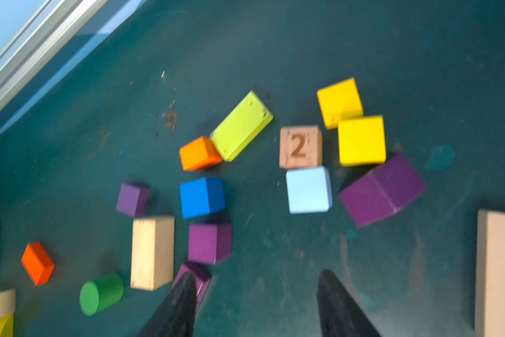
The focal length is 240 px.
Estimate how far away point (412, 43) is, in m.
0.198
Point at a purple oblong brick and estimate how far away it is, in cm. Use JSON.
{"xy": [382, 190], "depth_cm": 16.6}
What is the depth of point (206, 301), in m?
0.236
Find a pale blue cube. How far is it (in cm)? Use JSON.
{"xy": [308, 190], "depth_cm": 18.3}
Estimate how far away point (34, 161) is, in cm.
37.8
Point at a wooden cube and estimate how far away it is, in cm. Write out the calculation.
Position in the image: (299, 146)
Edges: (279, 147), (321, 147)
Size in pixels = 321 − 279 = 42 px
Real size ≈ 3.3 cm
Distance = focal length × real size ÷ size in pixels = 240 × 3.3 ÷ 42 = 18.9 cm
